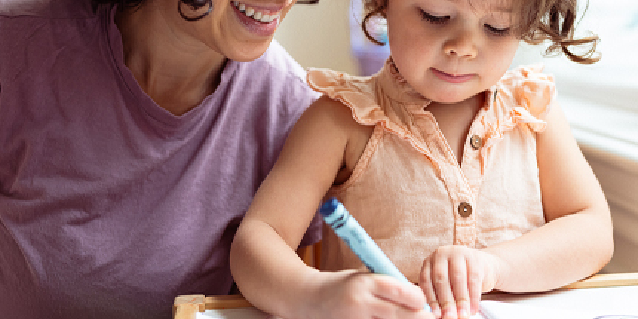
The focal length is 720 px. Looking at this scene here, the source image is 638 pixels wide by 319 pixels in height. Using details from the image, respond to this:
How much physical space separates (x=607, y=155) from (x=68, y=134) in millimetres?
742

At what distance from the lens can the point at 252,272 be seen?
0.70 m

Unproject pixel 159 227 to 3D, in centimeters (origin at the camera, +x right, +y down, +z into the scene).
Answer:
(-20, 9, 92)

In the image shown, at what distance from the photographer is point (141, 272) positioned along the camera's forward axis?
906mm

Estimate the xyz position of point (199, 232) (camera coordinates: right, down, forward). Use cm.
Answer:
(-15, 9, 93)

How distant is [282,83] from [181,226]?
25 centimetres

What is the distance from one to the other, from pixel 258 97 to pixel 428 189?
12.0 inches

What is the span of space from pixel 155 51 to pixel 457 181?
0.43 m

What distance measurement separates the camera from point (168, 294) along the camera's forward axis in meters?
0.92

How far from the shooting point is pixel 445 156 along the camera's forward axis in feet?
2.74

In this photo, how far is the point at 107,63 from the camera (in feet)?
3.02

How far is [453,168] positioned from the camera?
830mm

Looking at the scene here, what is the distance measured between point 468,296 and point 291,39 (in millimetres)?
1648

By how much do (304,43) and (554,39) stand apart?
1.38 m

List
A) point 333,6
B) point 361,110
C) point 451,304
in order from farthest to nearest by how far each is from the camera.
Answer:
point 333,6
point 361,110
point 451,304

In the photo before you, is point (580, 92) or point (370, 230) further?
point (580, 92)

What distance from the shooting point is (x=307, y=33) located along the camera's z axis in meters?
2.21

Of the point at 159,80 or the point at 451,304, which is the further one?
the point at 159,80

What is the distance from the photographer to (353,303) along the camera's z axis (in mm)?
585

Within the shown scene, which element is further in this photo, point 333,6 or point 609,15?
point 333,6

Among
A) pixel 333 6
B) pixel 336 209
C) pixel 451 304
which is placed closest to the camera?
pixel 336 209

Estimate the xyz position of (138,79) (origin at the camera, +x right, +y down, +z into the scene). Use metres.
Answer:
(-0.24, -0.11, 0.95)

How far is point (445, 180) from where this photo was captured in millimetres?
822
